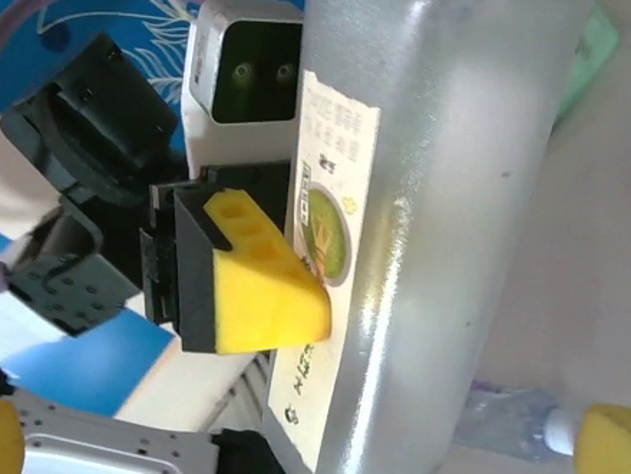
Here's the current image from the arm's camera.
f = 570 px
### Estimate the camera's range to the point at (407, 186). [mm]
The point at (407, 186) sits about 133mm away.

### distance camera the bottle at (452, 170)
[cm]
About 13.2cm from the camera.

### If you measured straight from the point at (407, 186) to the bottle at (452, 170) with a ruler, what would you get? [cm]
My estimate is 1.1cm.

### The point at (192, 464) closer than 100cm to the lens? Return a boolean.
True

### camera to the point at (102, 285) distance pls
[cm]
The camera is 31.3cm from the point at (102, 285).

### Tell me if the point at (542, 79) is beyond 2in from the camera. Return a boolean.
True

